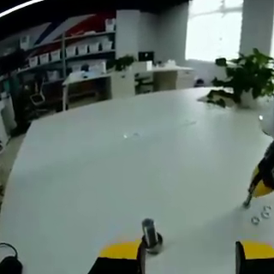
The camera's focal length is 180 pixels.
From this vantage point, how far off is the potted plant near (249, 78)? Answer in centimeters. Roughly 80 centimeters.
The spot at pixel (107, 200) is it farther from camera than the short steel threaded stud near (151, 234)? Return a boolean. True
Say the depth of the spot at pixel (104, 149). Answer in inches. Roughly 23 inches.
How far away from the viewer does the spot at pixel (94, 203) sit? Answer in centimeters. Roughly 38 centimeters.
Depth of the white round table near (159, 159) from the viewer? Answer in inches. Roughly 20 inches.
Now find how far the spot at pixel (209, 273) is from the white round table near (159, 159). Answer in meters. Roughly 0.33 meters.
